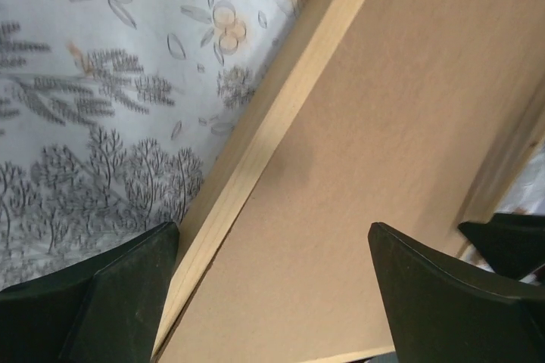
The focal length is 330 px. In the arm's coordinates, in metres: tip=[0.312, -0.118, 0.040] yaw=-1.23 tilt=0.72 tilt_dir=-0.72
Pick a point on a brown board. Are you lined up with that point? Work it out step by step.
Brown board: at (436, 69)
Going straight down, the gripper lands at: (245, 200)
Error right in the image: about 0.153 m
Error up in the image: about 0.046 m
Image right, in the arm's axes = (cos(yaw), sin(yaw)) = (cos(-1.23), sin(-1.23)) = (0.334, -0.942)
Image up, in the arm's axes = (-sin(yaw), cos(yaw)) = (0.942, 0.334)
Move = error right * image right + error up * image up = 0.153 * (0.334, -0.942) + 0.046 * (0.942, 0.334) = (0.094, -0.129) m
New position = tip + move = (0.312, -0.118) + (0.094, -0.129) = (0.406, -0.247) m
Length of the move = sqrt(0.094^2 + (-0.129)^2) = 0.160 m
Lined up (within 0.02 m)? 0.160 >= 0.02, so no
